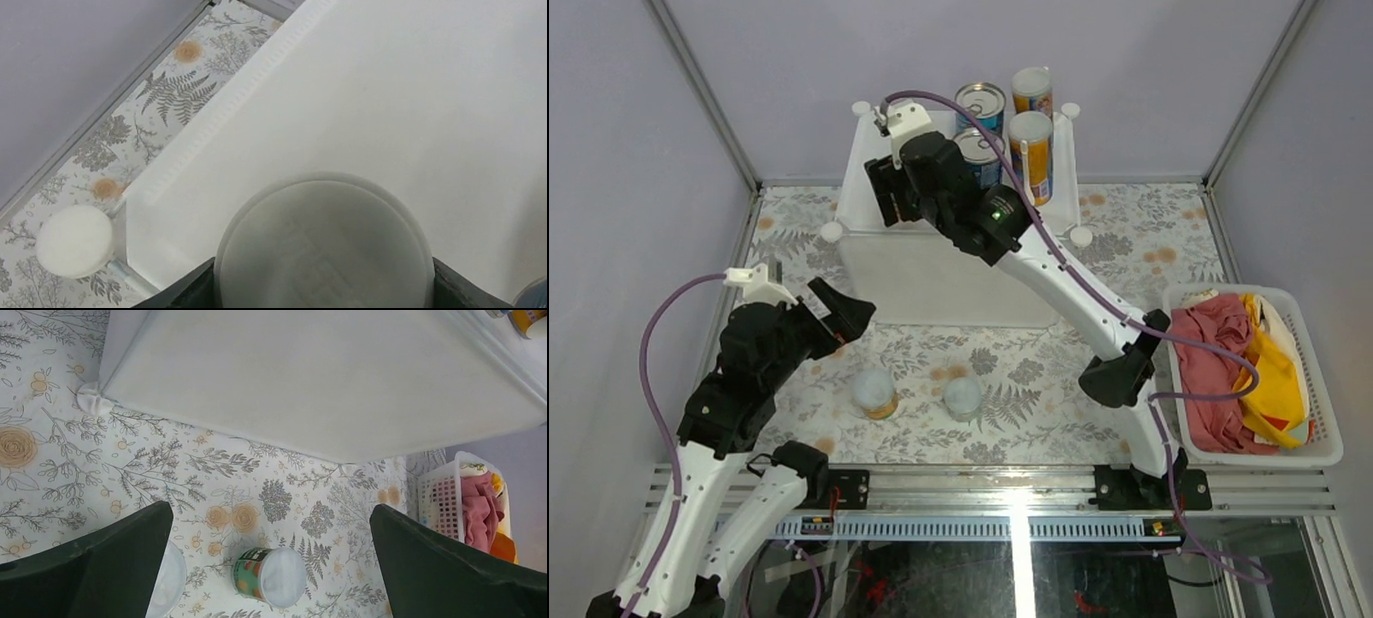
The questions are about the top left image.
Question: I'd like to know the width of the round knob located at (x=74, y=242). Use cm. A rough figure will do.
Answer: Probably around 4 cm.

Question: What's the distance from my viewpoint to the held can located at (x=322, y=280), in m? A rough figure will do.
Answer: Maybe 0.13 m.

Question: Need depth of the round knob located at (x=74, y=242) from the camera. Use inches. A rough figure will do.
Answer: I'd say 8 in.

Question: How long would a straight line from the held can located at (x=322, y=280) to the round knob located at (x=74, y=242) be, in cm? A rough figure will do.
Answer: I get 14 cm.

